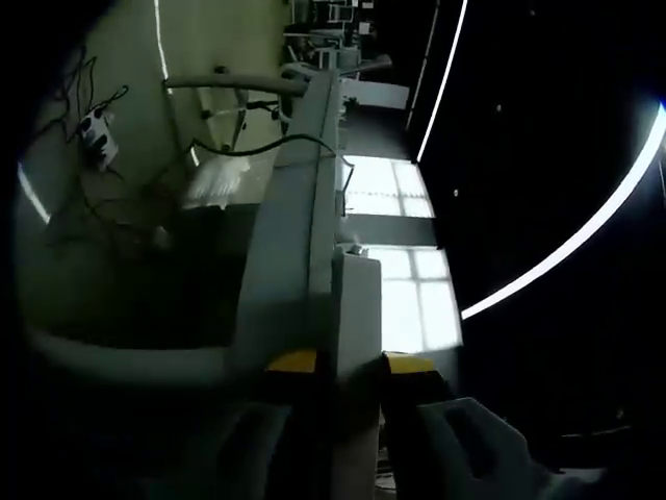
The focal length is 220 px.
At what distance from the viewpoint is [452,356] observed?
8.476 ft

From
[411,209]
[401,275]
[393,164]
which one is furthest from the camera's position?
[393,164]

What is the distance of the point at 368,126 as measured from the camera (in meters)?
5.151

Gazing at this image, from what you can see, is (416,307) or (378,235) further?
(378,235)

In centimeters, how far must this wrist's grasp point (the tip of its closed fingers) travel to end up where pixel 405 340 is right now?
295.8

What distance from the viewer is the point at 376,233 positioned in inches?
137.37

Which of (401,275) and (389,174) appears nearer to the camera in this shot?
(401,275)

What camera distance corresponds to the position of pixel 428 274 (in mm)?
3234

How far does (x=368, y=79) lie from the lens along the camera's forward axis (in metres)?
4.184

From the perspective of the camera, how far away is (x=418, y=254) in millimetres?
3410

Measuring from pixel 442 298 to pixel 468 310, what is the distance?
552 millimetres

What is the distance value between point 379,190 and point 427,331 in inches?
105.46

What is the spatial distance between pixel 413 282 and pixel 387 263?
500 mm

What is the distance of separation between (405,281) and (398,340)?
87.9cm

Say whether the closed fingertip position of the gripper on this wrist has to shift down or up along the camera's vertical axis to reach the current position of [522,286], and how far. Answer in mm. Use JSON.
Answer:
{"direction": "down", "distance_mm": 313}

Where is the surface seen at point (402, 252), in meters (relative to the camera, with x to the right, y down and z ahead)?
(0.868, 0.049, 3.405)

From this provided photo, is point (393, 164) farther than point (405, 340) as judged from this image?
Yes

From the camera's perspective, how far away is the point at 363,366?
10.2 centimetres

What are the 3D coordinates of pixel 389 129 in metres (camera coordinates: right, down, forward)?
(1.132, -3.213, 5.181)

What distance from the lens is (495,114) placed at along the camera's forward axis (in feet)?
6.104

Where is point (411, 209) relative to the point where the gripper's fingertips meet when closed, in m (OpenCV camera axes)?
(1.187, -0.783, 3.766)

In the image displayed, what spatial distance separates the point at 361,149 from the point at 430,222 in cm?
236.0

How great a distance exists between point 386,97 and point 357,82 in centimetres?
84.5

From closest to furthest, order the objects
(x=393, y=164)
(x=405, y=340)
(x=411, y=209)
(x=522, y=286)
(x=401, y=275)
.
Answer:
(x=522, y=286) → (x=405, y=340) → (x=401, y=275) → (x=411, y=209) → (x=393, y=164)

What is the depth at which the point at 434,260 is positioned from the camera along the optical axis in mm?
3369

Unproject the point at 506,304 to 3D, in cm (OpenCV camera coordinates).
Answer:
(189.5, 65.8, 205.0)
